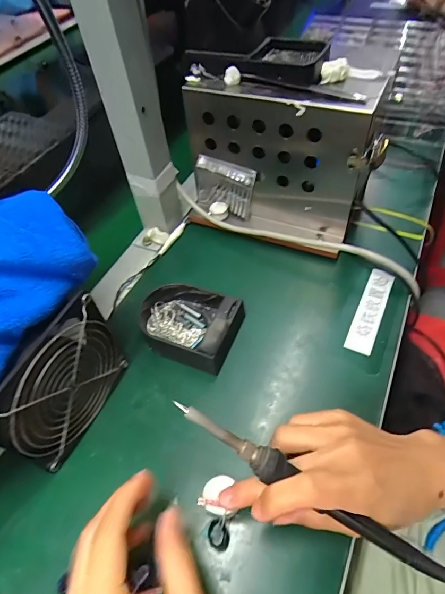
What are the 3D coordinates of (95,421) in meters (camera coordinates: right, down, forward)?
(-0.116, 0.114, 0.348)

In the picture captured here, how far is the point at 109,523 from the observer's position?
0.214 metres

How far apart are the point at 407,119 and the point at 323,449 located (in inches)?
21.29

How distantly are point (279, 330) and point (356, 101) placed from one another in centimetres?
23.3

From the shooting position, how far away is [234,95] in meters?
0.389

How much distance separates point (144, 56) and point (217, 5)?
9.0 cm

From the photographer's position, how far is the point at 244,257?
0.499 meters

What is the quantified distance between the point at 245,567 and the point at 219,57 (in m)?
0.466

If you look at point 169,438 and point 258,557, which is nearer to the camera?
point 258,557

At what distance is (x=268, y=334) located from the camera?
0.397 meters

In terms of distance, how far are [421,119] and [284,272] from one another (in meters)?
0.348

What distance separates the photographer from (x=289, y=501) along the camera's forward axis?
22.7cm

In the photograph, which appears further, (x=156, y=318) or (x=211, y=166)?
(x=211, y=166)

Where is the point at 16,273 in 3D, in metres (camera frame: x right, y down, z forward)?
(-0.140, -0.016, 0.256)

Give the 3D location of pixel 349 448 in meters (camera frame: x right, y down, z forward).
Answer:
(0.086, 0.102, 0.256)

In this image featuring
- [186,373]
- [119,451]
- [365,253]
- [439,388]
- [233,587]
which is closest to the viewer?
[233,587]

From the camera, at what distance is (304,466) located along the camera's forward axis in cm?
26.1

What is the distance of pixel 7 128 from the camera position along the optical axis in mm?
720

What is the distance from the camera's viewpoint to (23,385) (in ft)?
0.857

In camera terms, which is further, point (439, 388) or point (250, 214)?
point (439, 388)

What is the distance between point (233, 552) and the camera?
280mm

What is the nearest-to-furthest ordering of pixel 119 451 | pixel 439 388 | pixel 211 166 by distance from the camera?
pixel 119 451, pixel 211 166, pixel 439 388
